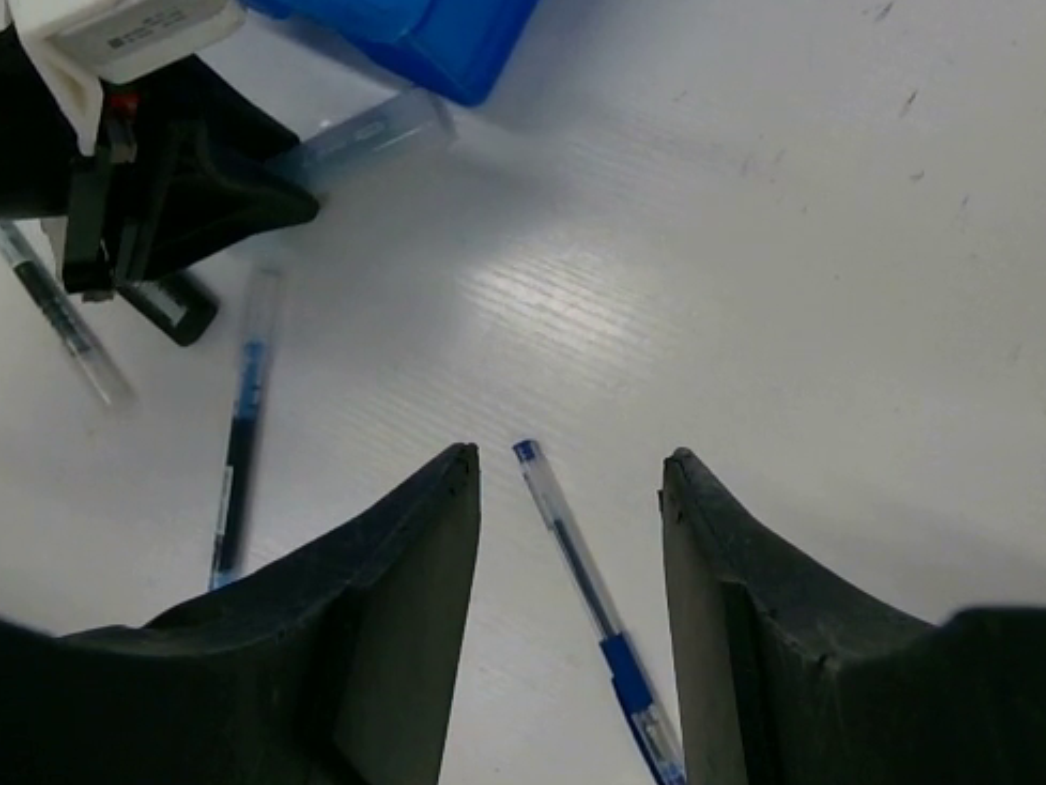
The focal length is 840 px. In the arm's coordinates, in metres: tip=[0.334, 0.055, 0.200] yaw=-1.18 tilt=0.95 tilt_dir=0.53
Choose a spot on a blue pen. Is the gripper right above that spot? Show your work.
Blue pen: at (651, 728)
Where the gripper would land: (678, 439)
Error right in the image ≈ -0.011 m
Error up in the image ≈ -0.113 m
Image right, in the arm's axes = (cos(yaw), sin(yaw)) = (cos(-1.18), sin(-1.18)) = (0.381, -0.925)
Image up, in the arm's axes = (-sin(yaw), cos(yaw)) = (0.925, 0.381)
Move = error right × image right + error up × image up = -0.011 × (0.381, -0.925) + (-0.113) × (0.925, 0.381) = (-0.109, -0.033) m
Goal = tip + move = (0.334, 0.055) + (-0.109, -0.033) = (0.225, 0.022) m
Length of the move = √((-0.109)² + (-0.033)²) = 0.114 m
Lined up (within 0.02 m)? 0.114 ≥ 0.02, so no
